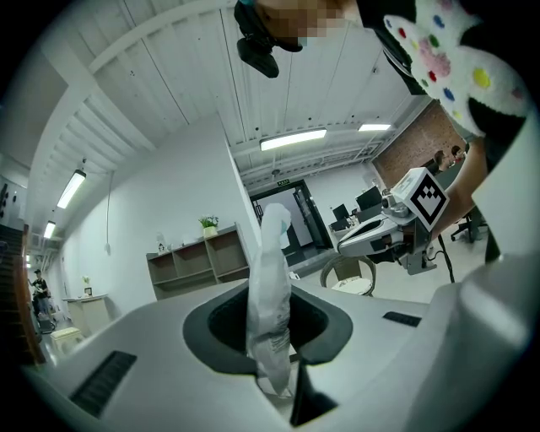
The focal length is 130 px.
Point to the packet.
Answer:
[268,304]

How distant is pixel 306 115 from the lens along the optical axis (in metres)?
2.039

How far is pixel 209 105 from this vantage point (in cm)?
133.4

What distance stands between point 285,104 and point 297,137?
2.039 feet

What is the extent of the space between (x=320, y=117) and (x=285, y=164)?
1.402m

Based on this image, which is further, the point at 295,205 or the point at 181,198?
the point at 295,205

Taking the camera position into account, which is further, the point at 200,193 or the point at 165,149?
the point at 165,149

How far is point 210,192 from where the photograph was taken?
1143 millimetres

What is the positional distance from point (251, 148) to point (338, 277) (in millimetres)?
2446

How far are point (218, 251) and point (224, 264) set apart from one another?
123 millimetres

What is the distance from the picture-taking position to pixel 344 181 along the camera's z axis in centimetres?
412.7

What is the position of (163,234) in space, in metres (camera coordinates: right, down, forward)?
(-1.037, 0.190, 1.039)

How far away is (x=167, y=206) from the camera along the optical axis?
111.2cm

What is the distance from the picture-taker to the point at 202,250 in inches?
39.78

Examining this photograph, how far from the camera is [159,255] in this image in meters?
0.875

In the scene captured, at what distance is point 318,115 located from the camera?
209.5 centimetres

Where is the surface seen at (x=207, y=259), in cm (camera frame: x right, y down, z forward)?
(-51.5, 38.0, 99.2)

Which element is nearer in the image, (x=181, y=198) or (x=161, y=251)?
(x=161, y=251)
